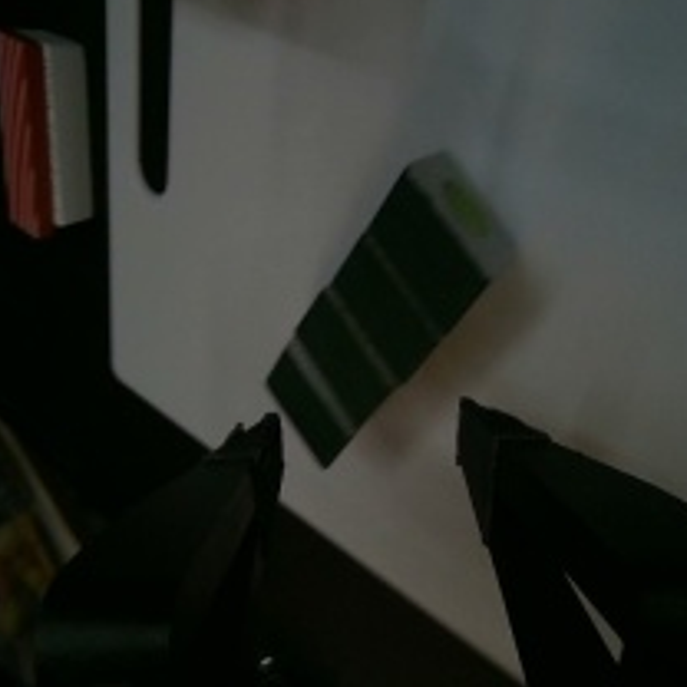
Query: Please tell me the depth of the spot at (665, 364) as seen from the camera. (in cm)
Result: 16.8 cm.
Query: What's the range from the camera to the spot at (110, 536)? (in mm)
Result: 83 mm.
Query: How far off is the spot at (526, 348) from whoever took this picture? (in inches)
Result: 7.5 in.
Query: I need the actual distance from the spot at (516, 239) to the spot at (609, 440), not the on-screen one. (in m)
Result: 0.064 m.
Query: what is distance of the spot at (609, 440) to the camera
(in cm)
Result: 18.4 cm.
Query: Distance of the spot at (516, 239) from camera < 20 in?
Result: Yes.
